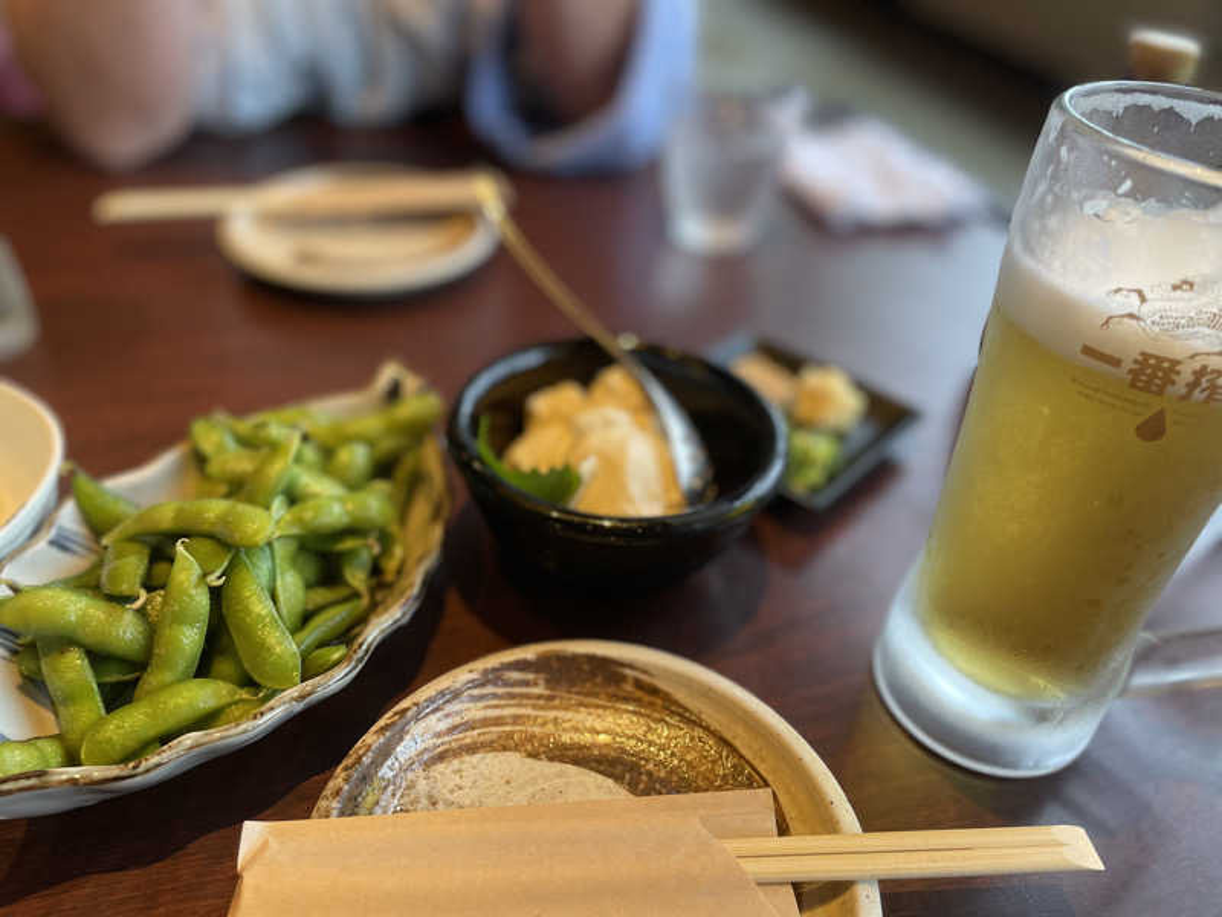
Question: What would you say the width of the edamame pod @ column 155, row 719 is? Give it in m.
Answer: 0.013 m

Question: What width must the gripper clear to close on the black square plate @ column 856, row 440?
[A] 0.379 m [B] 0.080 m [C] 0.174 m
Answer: B

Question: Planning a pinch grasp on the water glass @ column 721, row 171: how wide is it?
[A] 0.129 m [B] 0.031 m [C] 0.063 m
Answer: C

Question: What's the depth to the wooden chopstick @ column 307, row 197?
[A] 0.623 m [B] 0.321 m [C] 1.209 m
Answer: A

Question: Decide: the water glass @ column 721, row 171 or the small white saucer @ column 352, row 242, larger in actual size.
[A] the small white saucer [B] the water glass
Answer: A

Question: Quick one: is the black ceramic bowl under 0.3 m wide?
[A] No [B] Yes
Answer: B

